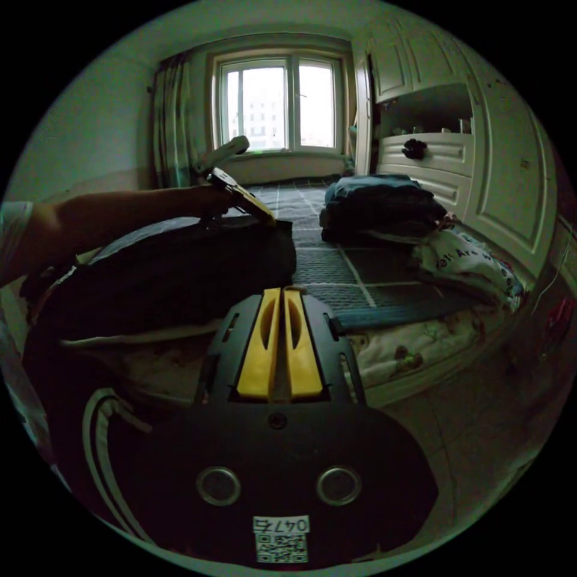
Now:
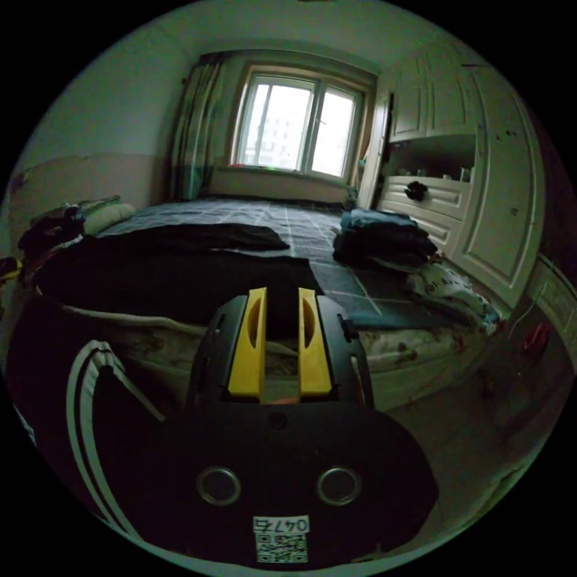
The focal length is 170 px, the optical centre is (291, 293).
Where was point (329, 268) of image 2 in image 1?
[315, 252]
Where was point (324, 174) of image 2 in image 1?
[315, 147]
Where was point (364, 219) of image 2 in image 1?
[348, 187]
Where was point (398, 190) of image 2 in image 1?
[395, 151]
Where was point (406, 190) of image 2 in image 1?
[403, 150]
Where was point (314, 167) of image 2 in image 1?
[303, 143]
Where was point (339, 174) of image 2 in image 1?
[331, 145]
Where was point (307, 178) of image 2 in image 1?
[297, 155]
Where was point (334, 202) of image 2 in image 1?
[330, 174]
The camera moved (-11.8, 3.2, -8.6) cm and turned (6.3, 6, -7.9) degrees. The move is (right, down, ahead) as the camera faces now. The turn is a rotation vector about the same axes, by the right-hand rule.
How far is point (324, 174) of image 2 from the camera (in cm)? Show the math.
Match in image 1: (315, 147)
Lens distortion: too large to triangulate
Estimated depth ≈ 238.4 cm
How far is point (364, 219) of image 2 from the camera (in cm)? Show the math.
Match in image 1: (348, 187)
Lens distortion: too large to triangulate
Estimated depth ≈ 60.7 cm
